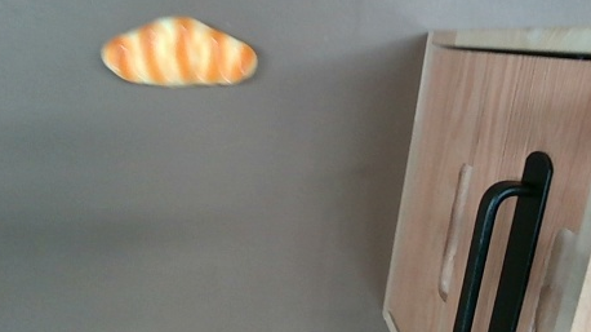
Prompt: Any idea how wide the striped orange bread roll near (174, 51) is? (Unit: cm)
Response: About 6.2 cm

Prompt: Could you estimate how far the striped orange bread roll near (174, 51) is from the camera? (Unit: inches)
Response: About 17.9 in

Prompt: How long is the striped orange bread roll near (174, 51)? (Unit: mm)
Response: About 136 mm

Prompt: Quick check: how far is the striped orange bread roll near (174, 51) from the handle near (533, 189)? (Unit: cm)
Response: About 33.9 cm

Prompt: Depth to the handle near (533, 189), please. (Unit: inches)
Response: About 12.1 in

